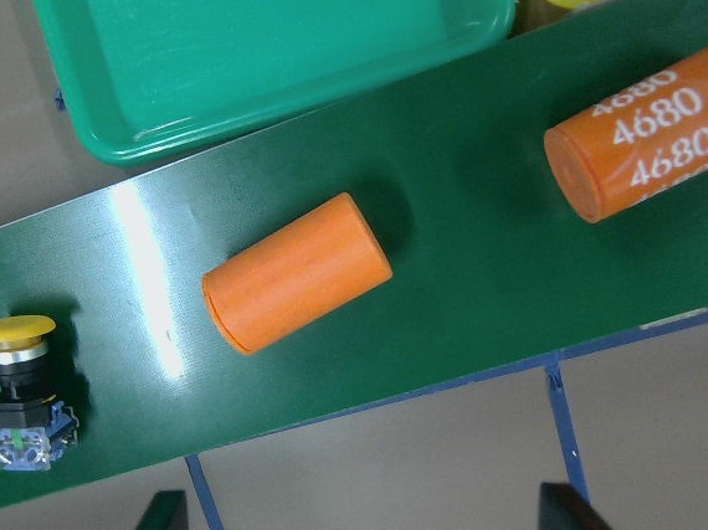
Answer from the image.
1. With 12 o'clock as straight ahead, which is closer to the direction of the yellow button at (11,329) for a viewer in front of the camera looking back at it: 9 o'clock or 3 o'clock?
3 o'clock
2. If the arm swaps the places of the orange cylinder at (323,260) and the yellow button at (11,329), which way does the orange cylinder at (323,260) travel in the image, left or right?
left
